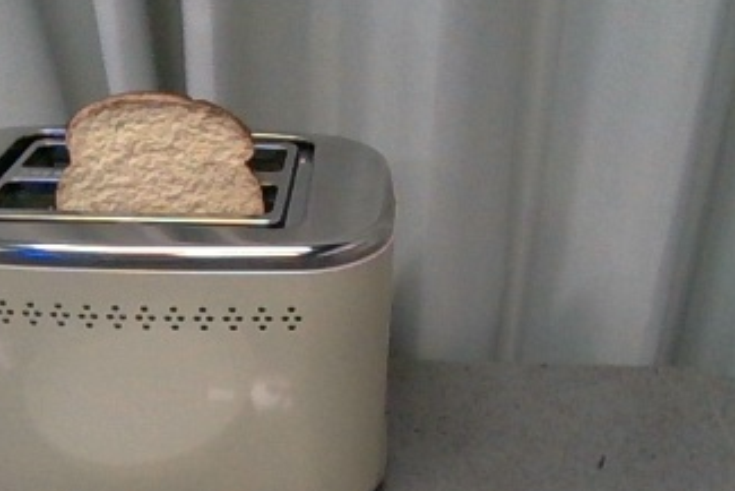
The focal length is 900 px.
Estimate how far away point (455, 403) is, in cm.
60.0
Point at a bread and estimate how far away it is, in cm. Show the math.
Location: (161, 157)
Opposite edges: (69, 153), (255, 157)
Apparent size = √((255 - 69)² + (157 - 153)²) = 186 px
Actual size ≈ 9.3 cm
Depth = focal length × actual size / apparent size = 900 × 9.3 / 186 = 45.0 cm
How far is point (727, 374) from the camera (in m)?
0.68
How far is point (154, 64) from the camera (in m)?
0.58
